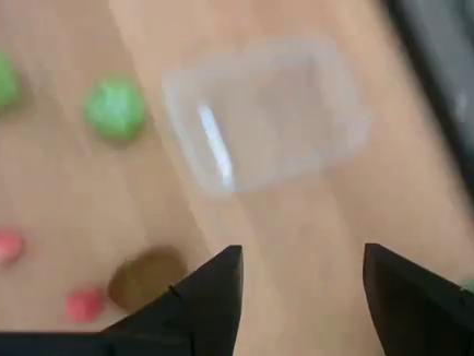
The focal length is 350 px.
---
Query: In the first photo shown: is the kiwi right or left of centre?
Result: left
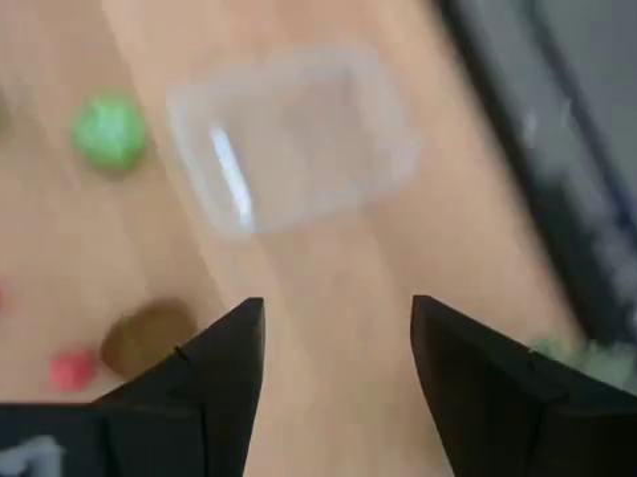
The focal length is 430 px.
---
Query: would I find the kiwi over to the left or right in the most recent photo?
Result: left
